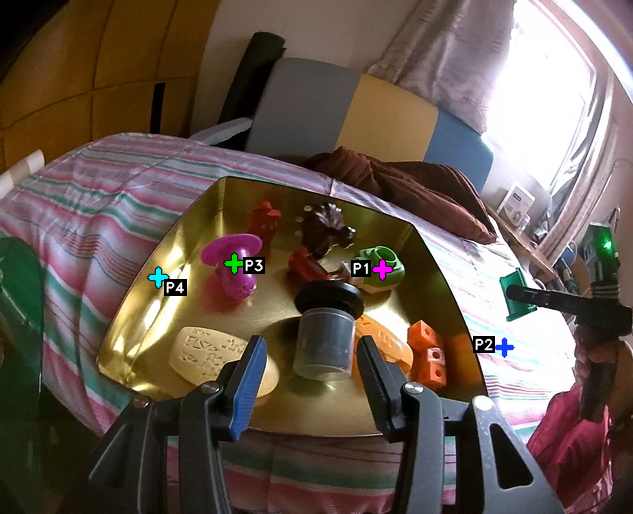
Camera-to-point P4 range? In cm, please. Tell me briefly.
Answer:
17.3 centimetres from the camera.
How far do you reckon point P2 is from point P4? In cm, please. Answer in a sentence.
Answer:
It comes to 46.5 centimetres.
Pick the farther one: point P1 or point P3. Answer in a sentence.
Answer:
Point P1 lies farther out.
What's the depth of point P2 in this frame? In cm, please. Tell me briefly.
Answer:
Roughly 28.7 centimetres from the viewpoint.
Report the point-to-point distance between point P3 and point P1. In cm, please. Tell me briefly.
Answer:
Roughly 15.1 centimetres in a straight line.
